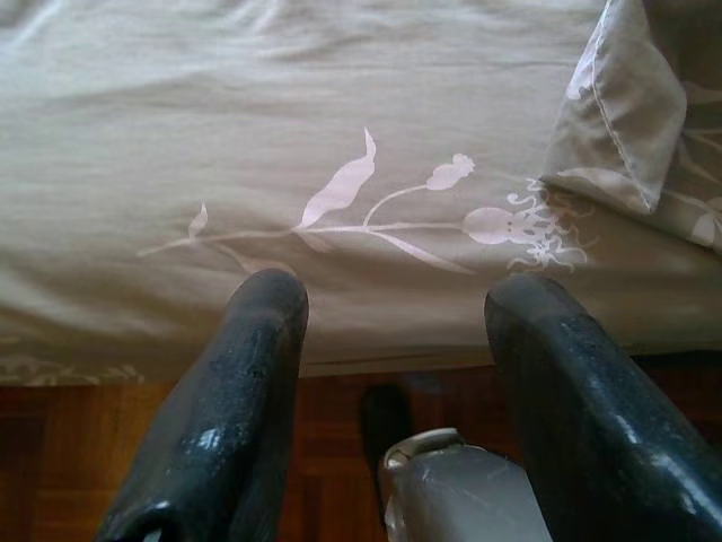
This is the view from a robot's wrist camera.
The spot at pixel x=248, y=164 is at a depth of 27 cm.
From the viewpoint of this photo, the spot at pixel x=94, y=261 is 27 cm away.
The picture puts the spot at pixel x=147, y=22 at a depth of 29 cm.
The depth of the flower-printed sheet seen at x=339, y=136 is 28 cm.
From where the picture was taken, the spot at pixel x=687, y=229 is about 25 cm away.
In this image, the depth of the spot at pixel x=69, y=343 is roughly 29 cm.
The camera is separated from the spot at pixel x=103, y=82 by 28 cm.
